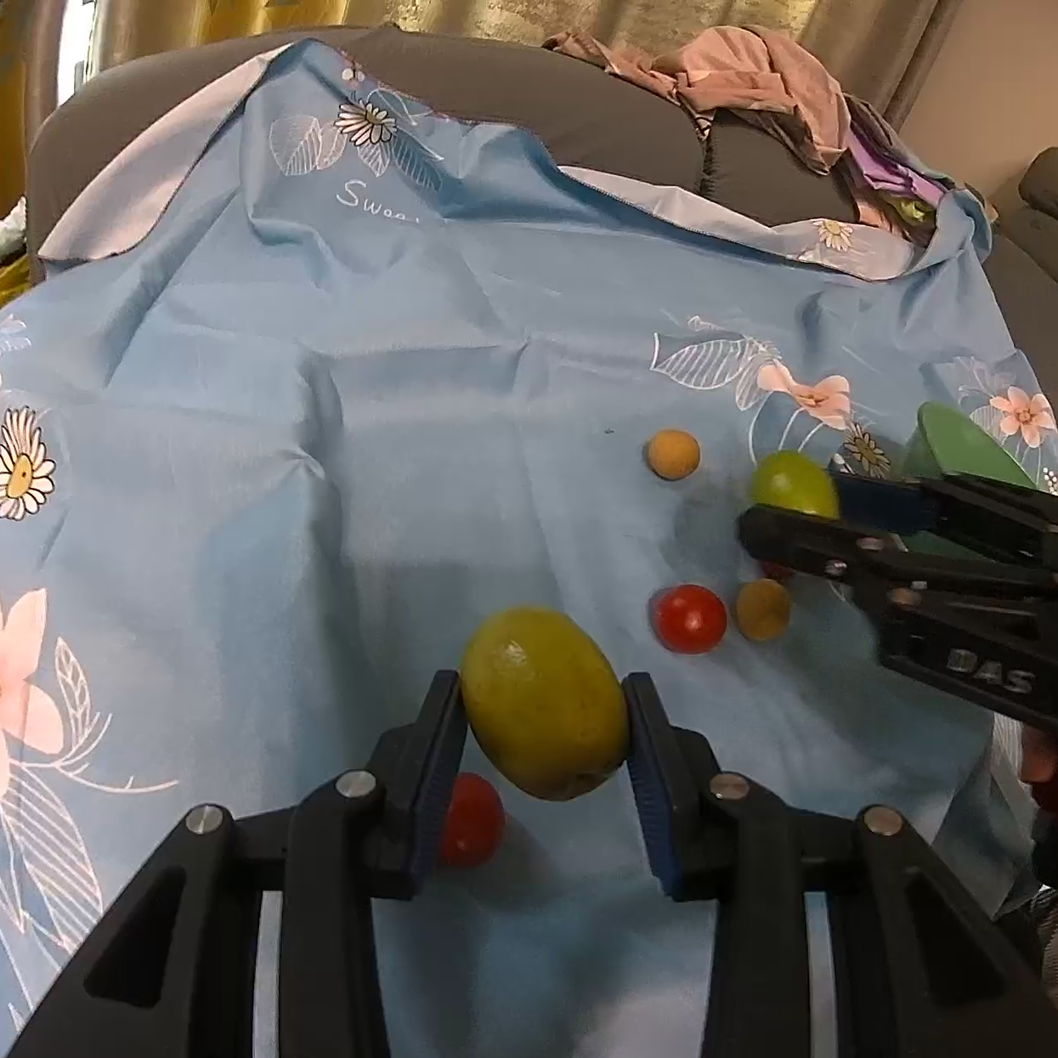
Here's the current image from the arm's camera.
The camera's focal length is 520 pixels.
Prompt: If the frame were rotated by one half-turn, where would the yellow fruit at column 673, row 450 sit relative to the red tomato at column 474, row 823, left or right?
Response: left

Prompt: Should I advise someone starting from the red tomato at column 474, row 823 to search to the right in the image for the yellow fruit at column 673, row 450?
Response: yes

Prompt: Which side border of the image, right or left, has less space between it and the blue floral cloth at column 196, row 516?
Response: left

